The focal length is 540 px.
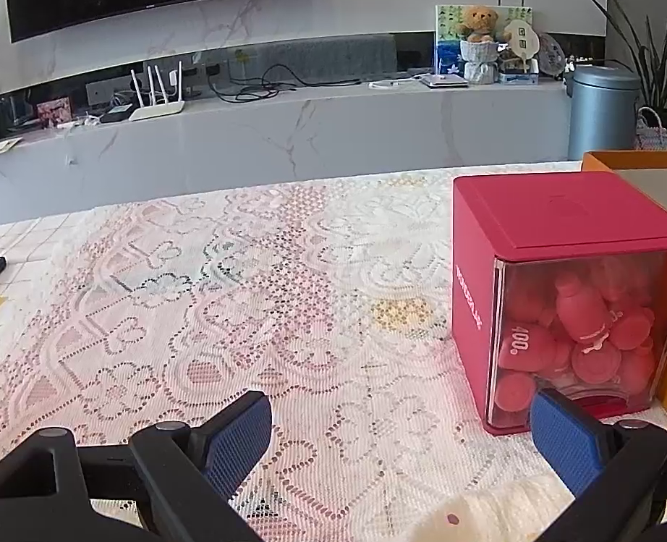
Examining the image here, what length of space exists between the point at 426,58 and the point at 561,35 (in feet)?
1.83

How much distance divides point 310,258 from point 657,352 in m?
0.31

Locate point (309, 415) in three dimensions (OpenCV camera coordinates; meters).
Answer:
(-0.016, 0.087, 0.322)

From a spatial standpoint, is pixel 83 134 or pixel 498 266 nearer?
pixel 498 266

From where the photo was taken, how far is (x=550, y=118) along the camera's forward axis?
5.775 feet

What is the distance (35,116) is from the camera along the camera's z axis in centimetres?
189.6

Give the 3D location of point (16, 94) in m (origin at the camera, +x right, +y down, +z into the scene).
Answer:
(-1.312, -0.705, 1.843)

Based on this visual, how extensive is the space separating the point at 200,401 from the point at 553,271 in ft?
0.76

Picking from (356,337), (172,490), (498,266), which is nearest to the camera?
(172,490)

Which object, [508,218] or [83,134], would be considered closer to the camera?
[508,218]

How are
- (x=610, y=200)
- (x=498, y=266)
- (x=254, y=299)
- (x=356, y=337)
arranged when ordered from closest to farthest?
(x=498, y=266)
(x=610, y=200)
(x=356, y=337)
(x=254, y=299)

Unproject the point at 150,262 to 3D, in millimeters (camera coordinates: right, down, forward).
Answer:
(-185, -9, 525)

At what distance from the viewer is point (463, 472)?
269 millimetres

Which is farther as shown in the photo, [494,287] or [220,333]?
[220,333]

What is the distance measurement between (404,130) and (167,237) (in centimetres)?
134.5

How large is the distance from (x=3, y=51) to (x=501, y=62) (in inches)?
76.71

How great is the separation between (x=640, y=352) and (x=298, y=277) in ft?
0.95

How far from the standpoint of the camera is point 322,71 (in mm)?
1910

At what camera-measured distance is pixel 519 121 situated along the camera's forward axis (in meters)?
1.77

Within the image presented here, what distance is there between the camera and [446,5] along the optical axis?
1789 mm

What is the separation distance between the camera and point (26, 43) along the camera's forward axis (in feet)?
5.70

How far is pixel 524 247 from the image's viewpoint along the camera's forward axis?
241mm

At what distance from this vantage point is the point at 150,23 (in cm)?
176.0
